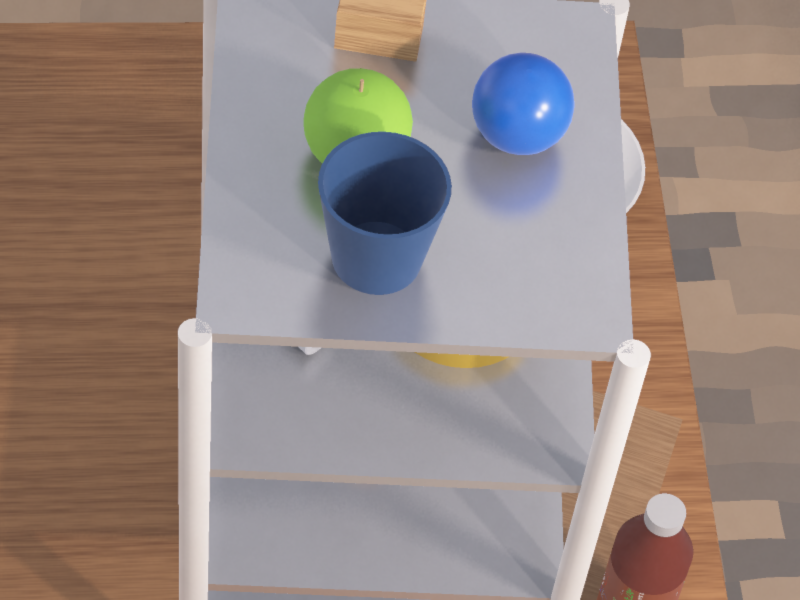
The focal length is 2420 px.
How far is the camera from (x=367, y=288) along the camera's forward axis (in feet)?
4.966

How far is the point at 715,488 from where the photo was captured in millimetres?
2767

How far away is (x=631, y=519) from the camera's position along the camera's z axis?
1863 mm

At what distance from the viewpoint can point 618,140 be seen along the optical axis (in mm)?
1605

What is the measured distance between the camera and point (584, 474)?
1.632m

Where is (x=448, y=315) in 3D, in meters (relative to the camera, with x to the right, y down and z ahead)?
(0.030, 0.010, 1.516)

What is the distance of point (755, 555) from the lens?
8.928ft

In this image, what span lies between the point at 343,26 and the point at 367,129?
117 millimetres

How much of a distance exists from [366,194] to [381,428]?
0.667ft

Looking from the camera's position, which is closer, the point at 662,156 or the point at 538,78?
the point at 538,78

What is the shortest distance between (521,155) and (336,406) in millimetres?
222

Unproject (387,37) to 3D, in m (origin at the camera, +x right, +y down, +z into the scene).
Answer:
(-0.008, -0.175, 1.614)

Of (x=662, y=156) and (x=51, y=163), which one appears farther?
(x=662, y=156)

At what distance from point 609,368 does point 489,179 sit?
1.855 ft

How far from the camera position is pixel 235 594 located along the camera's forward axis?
1.950 meters

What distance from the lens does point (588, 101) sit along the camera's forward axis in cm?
162.2

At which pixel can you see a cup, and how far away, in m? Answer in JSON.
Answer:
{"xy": [382, 202], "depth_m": 1.535}

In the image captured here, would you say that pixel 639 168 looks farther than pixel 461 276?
Yes

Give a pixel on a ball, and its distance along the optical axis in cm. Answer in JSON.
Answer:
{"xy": [523, 103], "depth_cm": 154.1}
